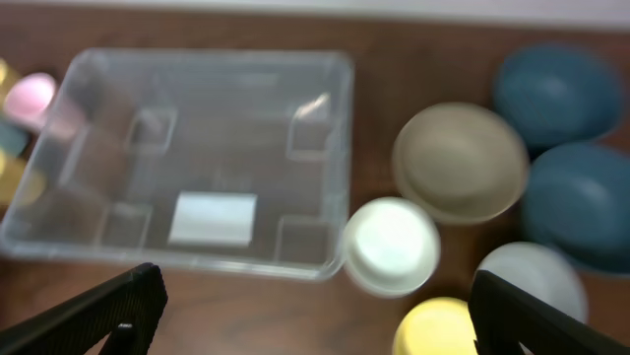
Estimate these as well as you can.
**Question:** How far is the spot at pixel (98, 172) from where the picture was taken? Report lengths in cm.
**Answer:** 47.2 cm.

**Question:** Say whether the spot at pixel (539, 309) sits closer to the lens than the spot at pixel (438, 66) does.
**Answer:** Yes.

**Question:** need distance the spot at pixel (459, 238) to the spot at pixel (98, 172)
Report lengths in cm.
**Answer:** 53.4 cm.

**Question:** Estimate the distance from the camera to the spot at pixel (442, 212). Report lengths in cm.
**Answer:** 46.3 cm.

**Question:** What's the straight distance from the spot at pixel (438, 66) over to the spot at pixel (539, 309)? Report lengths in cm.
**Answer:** 56.2 cm.

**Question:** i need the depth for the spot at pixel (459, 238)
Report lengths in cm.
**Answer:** 44.9 cm.

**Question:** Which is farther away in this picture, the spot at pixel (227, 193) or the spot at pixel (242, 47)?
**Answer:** The spot at pixel (242, 47).

